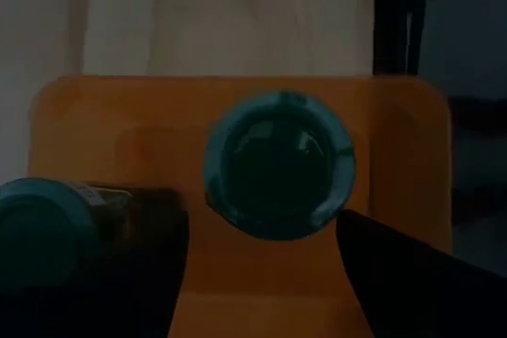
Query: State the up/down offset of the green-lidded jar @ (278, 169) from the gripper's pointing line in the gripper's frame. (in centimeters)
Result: up: 2.4 centimeters
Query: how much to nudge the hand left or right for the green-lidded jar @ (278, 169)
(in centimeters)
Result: right: 0.3 centimeters
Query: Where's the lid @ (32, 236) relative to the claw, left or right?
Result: left
